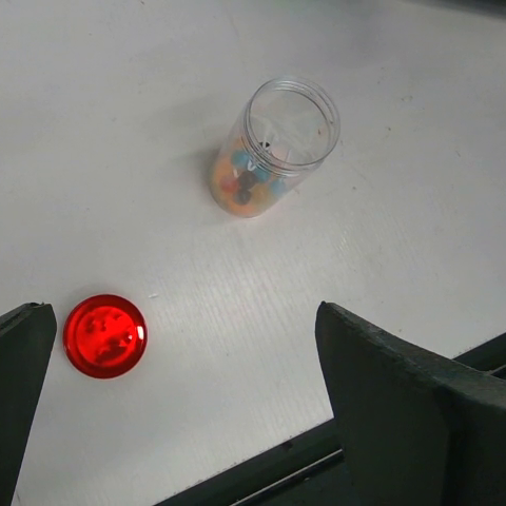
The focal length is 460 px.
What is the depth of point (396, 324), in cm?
40.4
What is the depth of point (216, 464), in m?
0.364
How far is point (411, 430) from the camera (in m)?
0.085
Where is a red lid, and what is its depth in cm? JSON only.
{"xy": [103, 332], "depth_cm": 36.0}
